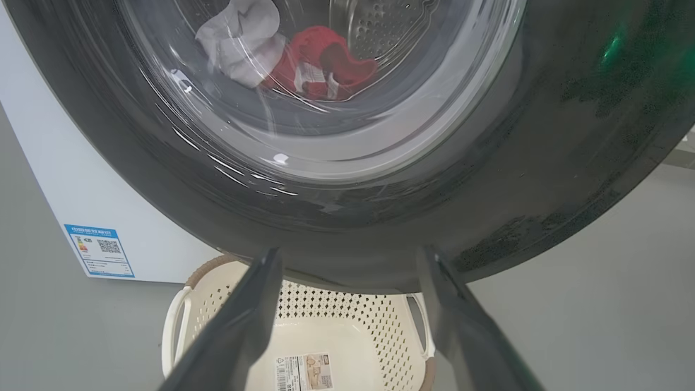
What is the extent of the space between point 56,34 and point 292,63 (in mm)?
222

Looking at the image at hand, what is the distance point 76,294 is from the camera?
513 millimetres

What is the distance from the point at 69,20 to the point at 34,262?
46.5cm

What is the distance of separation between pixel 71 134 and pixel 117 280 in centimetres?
28.4

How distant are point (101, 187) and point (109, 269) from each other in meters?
0.173

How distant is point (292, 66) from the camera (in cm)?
41.2

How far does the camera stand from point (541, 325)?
0.609 metres

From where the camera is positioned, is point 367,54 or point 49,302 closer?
point 367,54

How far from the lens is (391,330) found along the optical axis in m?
0.485

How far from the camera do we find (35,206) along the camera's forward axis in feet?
2.002

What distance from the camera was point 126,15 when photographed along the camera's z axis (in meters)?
0.294

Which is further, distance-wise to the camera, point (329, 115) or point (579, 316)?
point (579, 316)

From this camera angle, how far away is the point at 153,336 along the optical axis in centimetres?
48.9

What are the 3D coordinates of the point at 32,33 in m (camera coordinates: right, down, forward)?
(-0.249, -0.129, 0.260)

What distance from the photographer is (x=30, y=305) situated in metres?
0.485

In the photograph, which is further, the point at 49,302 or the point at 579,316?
the point at 579,316

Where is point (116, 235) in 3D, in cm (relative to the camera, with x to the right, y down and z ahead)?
(-31.8, 5.5, 46.5)

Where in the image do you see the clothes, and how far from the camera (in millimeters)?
(313, 67), 413 millimeters
